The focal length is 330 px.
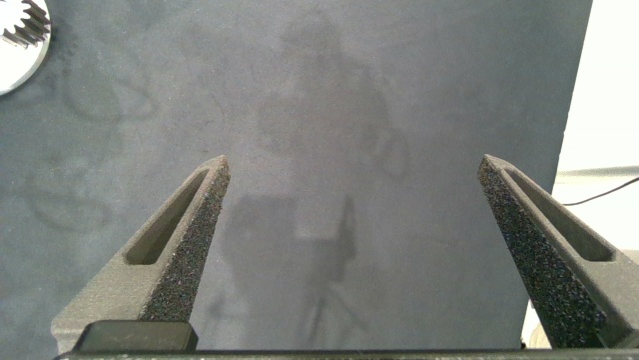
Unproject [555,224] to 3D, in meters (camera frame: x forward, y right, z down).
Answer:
(0.090, 0.065, 0.012)

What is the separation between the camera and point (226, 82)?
315 mm

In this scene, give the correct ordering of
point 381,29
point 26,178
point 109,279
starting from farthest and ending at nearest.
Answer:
point 381,29
point 26,178
point 109,279

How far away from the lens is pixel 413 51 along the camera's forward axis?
0.351 meters

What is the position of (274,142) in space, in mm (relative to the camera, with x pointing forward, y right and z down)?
(321, -49, -38)

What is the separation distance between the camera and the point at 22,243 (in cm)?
28.0

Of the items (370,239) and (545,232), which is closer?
(545,232)

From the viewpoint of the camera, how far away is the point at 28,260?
0.281m

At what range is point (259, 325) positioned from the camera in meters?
0.314

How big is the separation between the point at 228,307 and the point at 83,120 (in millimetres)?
217

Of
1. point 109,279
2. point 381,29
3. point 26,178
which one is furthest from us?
point 381,29

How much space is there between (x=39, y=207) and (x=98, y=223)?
50mm

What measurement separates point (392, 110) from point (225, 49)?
0.180 m

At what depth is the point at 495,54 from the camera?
1.213ft

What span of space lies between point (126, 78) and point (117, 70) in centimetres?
1.1

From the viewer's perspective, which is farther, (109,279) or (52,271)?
(52,271)

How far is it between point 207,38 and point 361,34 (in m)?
0.157

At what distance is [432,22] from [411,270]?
0.272 meters

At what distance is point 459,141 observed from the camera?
1.174 ft

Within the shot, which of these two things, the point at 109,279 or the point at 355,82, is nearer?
the point at 109,279

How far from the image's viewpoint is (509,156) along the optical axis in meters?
0.369

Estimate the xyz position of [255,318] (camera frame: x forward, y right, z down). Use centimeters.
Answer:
(31.3, -6.7, 13.4)

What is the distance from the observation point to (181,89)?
307 mm
